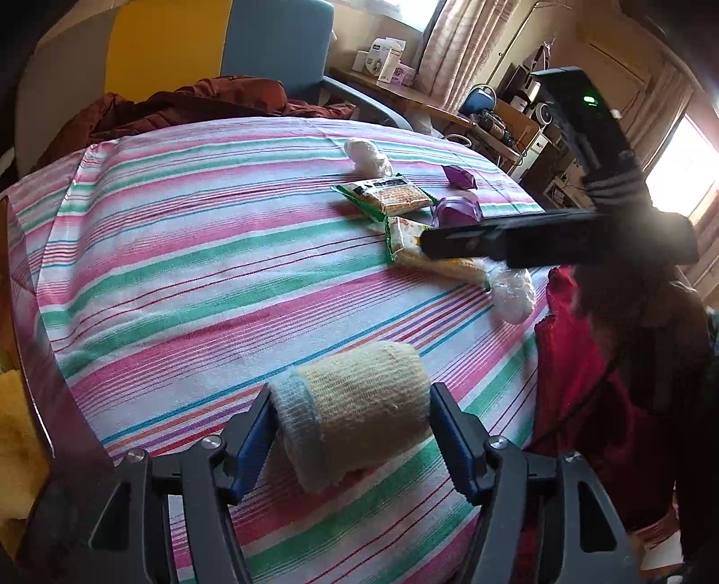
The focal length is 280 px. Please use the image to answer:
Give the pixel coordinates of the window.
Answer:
[687, 166]

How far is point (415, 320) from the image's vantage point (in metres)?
0.192

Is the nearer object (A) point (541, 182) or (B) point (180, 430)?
(B) point (180, 430)

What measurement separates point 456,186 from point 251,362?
1.318 ft

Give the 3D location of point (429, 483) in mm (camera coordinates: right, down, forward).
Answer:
(41, 92, 126)

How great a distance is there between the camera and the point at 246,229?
0.193m

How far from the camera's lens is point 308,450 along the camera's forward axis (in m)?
0.091

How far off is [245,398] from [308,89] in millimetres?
1018

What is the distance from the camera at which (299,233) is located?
20.7 cm

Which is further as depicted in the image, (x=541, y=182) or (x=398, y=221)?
(x=541, y=182)

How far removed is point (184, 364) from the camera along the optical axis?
12.4 cm

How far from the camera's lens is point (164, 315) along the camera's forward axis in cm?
13.3

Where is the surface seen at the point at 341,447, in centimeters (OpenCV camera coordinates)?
(-0.4, 5.0, 9.5)

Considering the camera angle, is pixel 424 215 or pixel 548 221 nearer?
pixel 548 221

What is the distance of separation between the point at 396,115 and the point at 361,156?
51.9cm

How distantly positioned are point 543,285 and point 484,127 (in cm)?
163.5

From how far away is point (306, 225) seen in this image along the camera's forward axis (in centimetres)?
21.6

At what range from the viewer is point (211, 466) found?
0.063 metres
